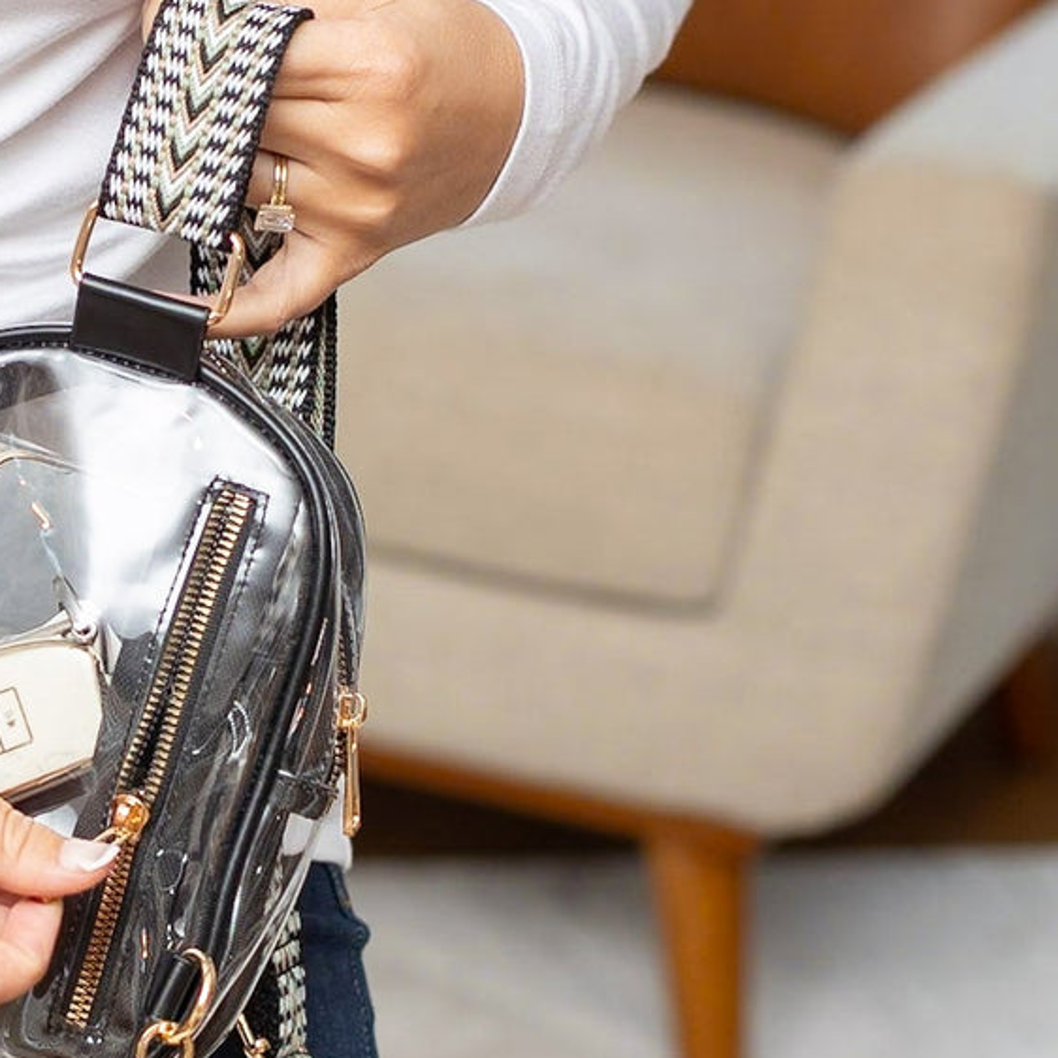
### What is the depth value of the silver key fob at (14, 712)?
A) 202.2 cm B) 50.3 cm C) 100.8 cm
C) 100.8 cm

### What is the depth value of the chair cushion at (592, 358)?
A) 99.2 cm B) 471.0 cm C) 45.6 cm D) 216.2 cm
D) 216.2 cm

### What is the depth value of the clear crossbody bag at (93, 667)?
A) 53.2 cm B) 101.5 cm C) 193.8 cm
B) 101.5 cm

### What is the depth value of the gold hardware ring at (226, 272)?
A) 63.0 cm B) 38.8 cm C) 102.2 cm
C) 102.2 cm

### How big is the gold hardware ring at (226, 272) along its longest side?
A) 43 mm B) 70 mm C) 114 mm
A) 43 mm

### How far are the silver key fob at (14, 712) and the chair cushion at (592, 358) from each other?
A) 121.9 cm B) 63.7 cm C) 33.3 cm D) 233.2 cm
A) 121.9 cm

